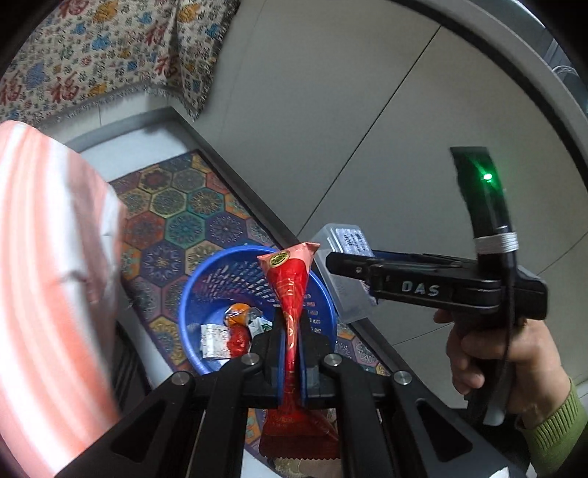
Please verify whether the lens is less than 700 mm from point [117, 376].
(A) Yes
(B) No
A
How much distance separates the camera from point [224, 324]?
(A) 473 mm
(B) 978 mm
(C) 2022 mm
A
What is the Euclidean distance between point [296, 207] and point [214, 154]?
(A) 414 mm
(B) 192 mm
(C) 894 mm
A
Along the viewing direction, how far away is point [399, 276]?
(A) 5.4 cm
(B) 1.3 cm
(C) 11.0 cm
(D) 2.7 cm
C
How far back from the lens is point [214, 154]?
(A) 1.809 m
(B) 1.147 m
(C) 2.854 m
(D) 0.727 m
D
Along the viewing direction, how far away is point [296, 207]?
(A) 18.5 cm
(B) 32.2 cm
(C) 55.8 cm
C
